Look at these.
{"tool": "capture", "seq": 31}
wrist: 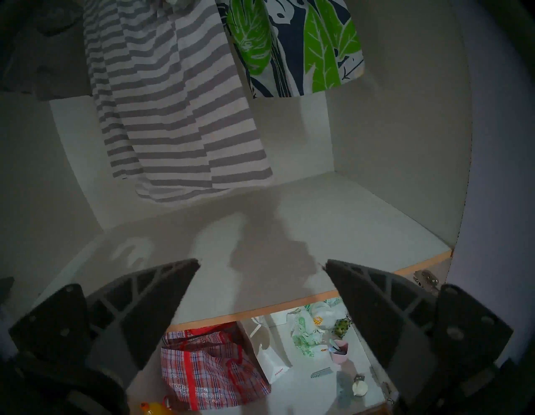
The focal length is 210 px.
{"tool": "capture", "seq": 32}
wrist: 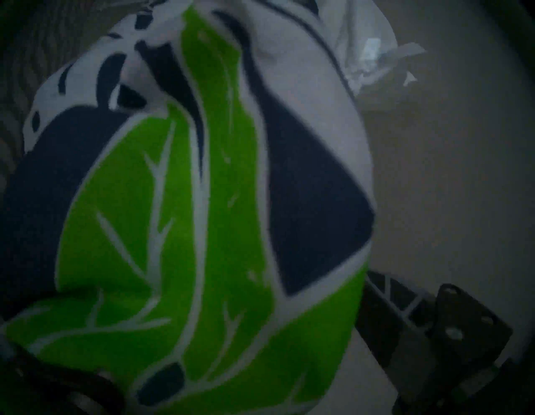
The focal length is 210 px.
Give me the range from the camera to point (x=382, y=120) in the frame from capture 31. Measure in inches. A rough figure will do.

16 inches

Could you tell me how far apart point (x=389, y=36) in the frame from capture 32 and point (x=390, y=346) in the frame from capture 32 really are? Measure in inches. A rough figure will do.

10 inches

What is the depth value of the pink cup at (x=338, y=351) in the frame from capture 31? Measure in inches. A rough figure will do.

32 inches

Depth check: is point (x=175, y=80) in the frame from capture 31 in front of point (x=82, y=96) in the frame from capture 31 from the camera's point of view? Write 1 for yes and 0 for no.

1

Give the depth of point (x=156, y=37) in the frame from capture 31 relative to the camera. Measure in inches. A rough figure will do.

12 inches

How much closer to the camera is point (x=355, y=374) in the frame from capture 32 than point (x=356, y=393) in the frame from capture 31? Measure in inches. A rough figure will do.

17 inches

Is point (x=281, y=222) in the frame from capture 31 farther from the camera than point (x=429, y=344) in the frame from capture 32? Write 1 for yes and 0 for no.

1

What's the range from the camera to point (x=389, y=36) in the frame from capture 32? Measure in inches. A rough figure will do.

6 inches

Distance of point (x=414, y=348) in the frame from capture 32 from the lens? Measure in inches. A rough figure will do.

2 inches

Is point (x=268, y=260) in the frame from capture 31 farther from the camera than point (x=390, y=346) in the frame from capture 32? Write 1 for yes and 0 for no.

1

